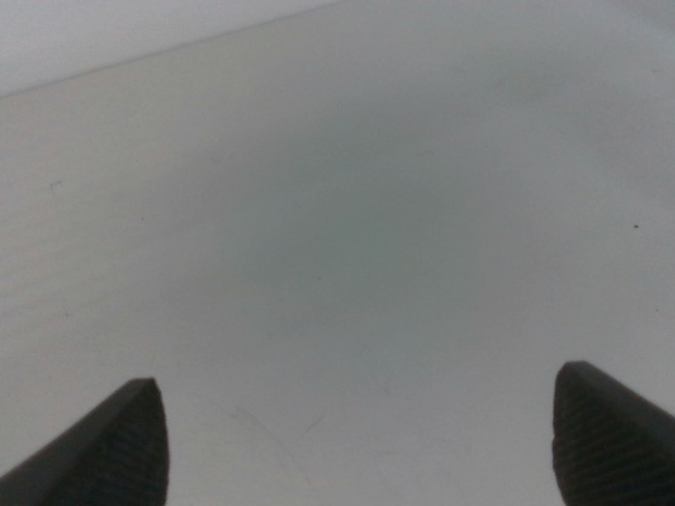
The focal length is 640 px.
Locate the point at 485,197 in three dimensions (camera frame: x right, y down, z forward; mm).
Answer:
(108, -41, 464)

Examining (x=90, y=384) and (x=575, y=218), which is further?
(x=575, y=218)

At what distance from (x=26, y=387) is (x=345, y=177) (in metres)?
0.255

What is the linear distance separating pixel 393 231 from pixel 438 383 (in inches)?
4.73

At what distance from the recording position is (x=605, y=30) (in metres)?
0.593

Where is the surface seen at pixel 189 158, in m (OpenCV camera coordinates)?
(-0.116, -0.074, 0.500)

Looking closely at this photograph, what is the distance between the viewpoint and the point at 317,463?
0.344 m

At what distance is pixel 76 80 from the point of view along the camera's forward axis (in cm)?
55.1

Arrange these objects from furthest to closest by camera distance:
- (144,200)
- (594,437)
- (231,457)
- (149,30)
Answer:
(149,30)
(144,200)
(231,457)
(594,437)

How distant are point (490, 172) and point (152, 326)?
0.267 meters

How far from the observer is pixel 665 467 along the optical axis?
0.265ft

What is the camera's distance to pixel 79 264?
43.6 cm

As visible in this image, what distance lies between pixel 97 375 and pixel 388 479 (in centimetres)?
18.1

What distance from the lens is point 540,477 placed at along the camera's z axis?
1.098 ft

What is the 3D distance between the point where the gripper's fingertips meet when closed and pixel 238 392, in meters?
0.265

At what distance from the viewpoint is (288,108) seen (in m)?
0.535

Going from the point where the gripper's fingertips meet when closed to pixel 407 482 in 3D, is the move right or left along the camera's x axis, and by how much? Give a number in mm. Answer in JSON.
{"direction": "right", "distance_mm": 31}

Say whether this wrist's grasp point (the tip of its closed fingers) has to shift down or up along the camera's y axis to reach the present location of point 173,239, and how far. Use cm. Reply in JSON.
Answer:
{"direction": "up", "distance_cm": 4.1}

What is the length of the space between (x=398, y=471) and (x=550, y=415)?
9.2 centimetres

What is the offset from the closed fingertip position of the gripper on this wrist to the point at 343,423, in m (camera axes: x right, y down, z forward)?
(-0.002, 0.065, 0.238)

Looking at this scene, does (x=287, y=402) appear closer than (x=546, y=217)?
Yes

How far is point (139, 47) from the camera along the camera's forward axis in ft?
1.835

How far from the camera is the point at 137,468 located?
0.339ft

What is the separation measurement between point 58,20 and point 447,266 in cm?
36.0

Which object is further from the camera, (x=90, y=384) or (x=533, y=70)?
(x=533, y=70)

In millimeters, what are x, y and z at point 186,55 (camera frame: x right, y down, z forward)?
(-136, -178, 577)

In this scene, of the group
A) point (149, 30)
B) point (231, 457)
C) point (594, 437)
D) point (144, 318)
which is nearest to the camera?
point (594, 437)
